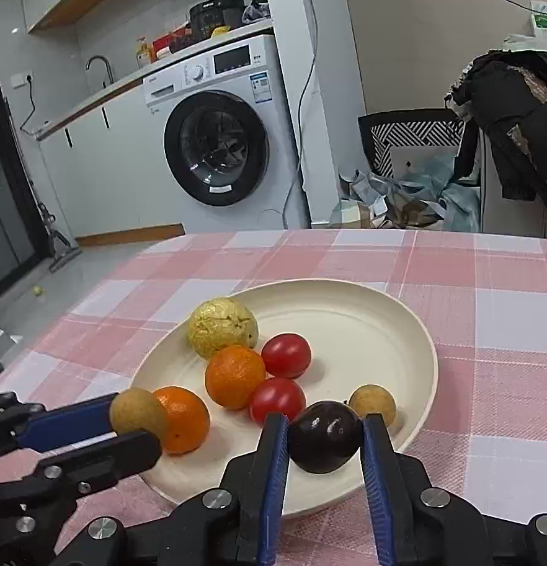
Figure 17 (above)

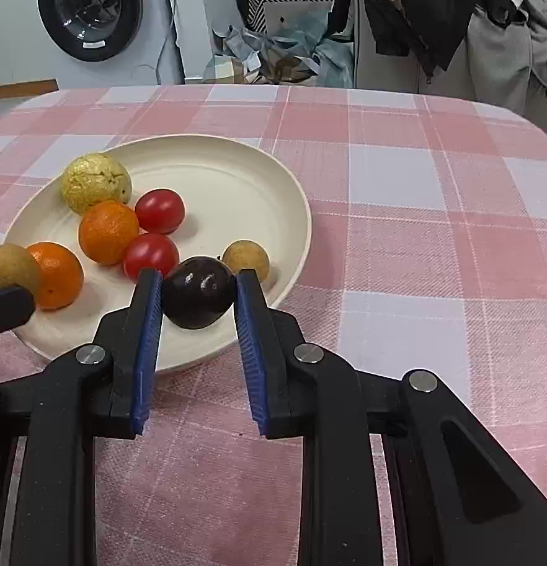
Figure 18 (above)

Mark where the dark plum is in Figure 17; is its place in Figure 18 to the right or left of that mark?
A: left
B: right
A: left
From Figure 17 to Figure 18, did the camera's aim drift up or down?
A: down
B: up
A: down
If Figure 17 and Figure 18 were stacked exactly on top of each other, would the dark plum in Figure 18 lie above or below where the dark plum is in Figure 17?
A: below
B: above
B: above
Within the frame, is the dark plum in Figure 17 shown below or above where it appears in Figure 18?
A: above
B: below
B: below
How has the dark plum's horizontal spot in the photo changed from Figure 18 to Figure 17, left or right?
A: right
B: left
A: right
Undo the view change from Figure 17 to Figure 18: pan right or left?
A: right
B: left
B: left
